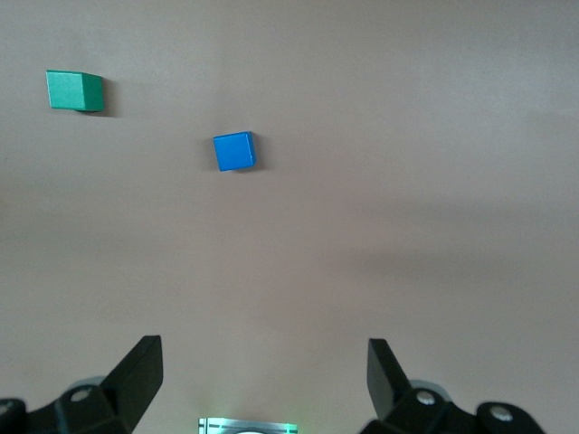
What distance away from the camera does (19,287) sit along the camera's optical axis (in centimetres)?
60.2

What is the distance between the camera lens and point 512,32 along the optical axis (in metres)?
0.496

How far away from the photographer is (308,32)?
49.7cm

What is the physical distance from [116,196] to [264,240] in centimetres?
24.8

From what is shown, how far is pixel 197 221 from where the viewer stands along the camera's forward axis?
57.2cm

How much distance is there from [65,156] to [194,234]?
23.2 cm

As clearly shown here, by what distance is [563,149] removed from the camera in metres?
0.540

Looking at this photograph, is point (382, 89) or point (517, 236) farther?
point (517, 236)

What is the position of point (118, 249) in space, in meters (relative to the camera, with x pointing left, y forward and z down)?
(0.291, 0.584, 0.051)

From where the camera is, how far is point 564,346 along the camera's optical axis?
63.4 centimetres

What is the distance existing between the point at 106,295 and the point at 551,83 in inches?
31.06

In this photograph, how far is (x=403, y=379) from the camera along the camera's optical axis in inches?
4.51

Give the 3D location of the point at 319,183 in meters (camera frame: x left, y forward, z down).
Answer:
(-0.044, 0.555, -0.056)

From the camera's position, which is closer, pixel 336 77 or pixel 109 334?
pixel 336 77

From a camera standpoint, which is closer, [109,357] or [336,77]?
[336,77]

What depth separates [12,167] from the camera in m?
0.547

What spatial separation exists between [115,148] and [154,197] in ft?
0.308

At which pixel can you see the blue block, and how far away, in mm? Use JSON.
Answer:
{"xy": [235, 152], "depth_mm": 494}
